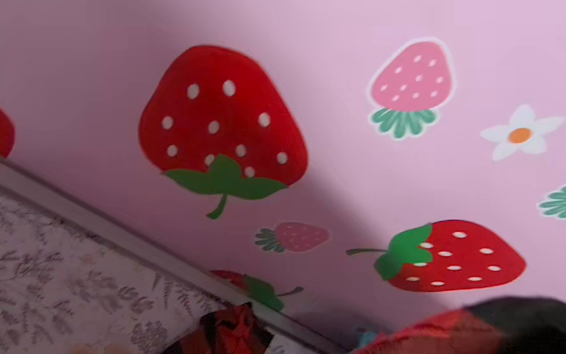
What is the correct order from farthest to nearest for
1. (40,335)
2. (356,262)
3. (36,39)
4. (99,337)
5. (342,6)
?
1. (356,262)
2. (99,337)
3. (40,335)
4. (36,39)
5. (342,6)

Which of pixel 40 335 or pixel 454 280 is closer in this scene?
pixel 40 335

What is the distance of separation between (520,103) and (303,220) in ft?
0.806

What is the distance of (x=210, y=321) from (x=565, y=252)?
1.416ft

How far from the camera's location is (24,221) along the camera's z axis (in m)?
0.424

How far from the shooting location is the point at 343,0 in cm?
30.1

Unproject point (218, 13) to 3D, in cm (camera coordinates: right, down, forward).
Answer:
(-4.8, -11.2, 31.4)

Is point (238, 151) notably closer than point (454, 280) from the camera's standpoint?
Yes

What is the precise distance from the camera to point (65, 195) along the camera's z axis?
1.579ft

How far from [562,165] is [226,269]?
40.8cm

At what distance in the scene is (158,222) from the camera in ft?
1.698

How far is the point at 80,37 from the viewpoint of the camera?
33.6cm

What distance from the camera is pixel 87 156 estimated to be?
438 mm

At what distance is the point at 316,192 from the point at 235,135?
0.111 metres

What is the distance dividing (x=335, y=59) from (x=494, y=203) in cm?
24.1

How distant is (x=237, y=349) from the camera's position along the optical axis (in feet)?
1.769

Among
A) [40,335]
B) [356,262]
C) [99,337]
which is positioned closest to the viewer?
[40,335]

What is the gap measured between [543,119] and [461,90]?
80 millimetres

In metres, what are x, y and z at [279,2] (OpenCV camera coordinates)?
(-0.003, -0.115, 0.305)

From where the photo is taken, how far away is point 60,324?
1.365 feet

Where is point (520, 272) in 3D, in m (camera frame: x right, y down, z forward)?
(0.301, 0.114, 0.548)

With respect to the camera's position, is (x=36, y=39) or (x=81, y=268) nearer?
(x=36, y=39)

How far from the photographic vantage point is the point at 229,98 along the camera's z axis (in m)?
0.371
